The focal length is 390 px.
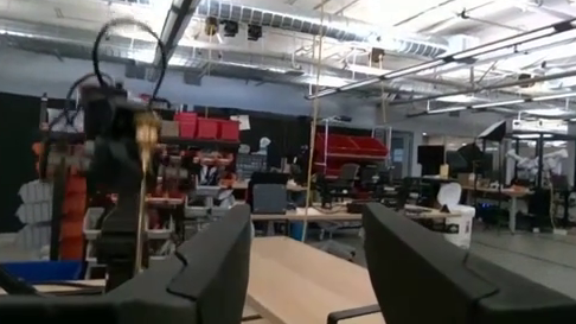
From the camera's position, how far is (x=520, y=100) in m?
5.185

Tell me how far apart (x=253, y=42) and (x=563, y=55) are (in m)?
3.661

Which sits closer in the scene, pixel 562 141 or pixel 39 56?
pixel 39 56

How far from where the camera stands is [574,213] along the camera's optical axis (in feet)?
17.522

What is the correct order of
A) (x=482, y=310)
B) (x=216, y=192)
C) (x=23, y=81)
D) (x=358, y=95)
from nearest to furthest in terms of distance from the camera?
(x=482, y=310)
(x=216, y=192)
(x=23, y=81)
(x=358, y=95)

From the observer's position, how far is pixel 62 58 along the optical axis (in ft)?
14.369

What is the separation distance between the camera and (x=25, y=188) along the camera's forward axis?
7.686 feet

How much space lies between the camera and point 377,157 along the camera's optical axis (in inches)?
185.73

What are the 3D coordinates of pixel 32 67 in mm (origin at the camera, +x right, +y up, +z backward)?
(-2985, 1106, -4256)

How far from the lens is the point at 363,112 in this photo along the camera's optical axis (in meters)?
5.166

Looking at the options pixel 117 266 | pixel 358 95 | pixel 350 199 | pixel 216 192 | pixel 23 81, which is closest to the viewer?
pixel 117 266

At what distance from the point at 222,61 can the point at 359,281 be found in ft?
14.514

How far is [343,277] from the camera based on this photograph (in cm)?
49.8

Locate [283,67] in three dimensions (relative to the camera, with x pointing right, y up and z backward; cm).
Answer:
(-6.1, 118.6, -476.6)

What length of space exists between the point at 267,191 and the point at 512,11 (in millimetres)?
3229

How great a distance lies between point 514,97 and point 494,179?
1114mm

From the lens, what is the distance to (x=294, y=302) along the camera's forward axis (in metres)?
0.403

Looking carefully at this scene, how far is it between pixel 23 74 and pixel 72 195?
280.2cm

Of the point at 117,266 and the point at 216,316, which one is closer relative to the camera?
the point at 216,316

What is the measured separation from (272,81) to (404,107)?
72.29 inches

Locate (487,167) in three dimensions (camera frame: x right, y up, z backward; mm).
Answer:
(2693, -77, -5314)

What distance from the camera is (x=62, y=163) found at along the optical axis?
1.395ft

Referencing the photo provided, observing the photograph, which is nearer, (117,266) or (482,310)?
(482,310)
